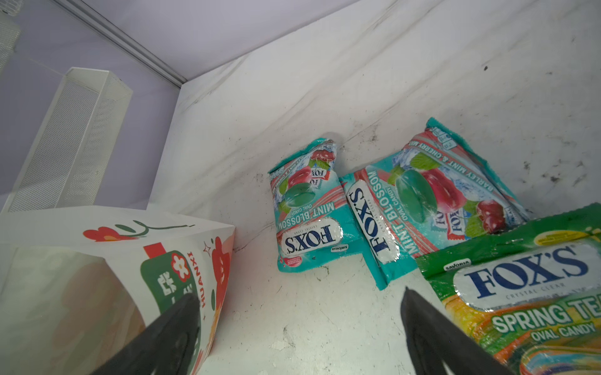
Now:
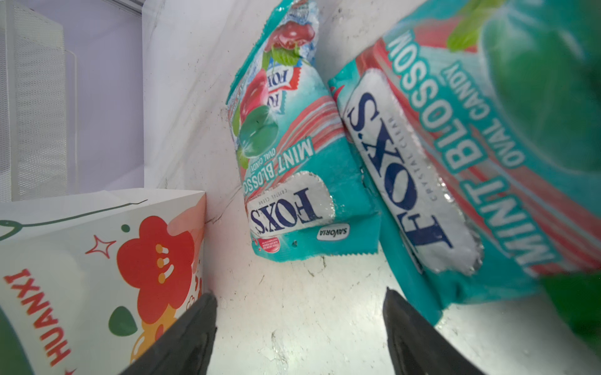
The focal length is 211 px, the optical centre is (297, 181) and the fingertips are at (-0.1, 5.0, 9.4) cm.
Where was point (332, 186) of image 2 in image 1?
[342, 225]
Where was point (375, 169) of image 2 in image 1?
[360, 219]
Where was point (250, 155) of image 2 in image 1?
[292, 206]
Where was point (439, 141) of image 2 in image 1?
[385, 210]
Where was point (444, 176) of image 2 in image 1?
[386, 223]
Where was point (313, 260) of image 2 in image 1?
[321, 270]
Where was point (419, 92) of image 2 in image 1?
[378, 193]
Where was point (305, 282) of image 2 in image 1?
[314, 285]
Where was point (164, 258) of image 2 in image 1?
[222, 267]
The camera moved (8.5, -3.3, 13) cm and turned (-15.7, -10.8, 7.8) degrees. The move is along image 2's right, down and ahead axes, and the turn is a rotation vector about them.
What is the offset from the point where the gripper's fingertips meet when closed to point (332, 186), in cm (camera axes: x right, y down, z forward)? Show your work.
In image 1: (342, 225)
Lens distortion: small
With the camera's turn undone = (342, 225) rotated by (15.7, 10.8, -7.8) degrees = (387, 158)
Shift in x = 387 - 332 = 55 px
Pixels from centre = 387 - 297 = 90 px
Depth = (focal length * move right - pixels from centre * move ahead) / shift = (211 * 8.5 - 90 * 13) / 55 = (1793.5 - 1170) / 55 = 623.5 / 55 = 11.3 cm
Right of the camera = (x - centre x) * depth / focal length = (332 - 297) * 11.3 / 211 = 1.9 cm
Down from the camera = (y - centre y) * depth / focal length = (186 - 181) * 11.3 / 211 = 0.3 cm
Offset = (right, down, depth) - fingertips = (1.9, 0.3, 11.3) - (-0.1, 5.0, 9.4) = (2.0, -4.7, 1.9) cm
Is that point where the fingertips would close? no
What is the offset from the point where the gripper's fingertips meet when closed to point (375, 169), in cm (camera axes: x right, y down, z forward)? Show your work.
In image 1: (360, 219)
Lens distortion: small
With the camera's turn undone = (360, 219) rotated by (15.7, 10.8, -7.8) degrees = (407, 149)
Shift in x = 407 - 375 = 32 px
Pixels from centre = 407 - 297 = 110 px
Depth = (focal length * move right - pixels from centre * move ahead) / shift = (211 * 8.5 - 110 * 13) / 32 = (1793.5 - 1430) / 32 = 363.5 / 32 = 11.4 cm
Right of the camera = (x - centre x) * depth / focal length = (375 - 297) * 11.4 / 211 = 4.2 cm
Down from the camera = (y - centre y) * depth / focal length = (169 - 181) * 11.4 / 211 = -0.6 cm
Offset = (right, down, depth) - fingertips = (4.2, -0.6, 11.4) - (-0.1, 5.0, 9.4) = (4.3, -5.6, 2.0) cm
Is that point where the fingertips would close? no
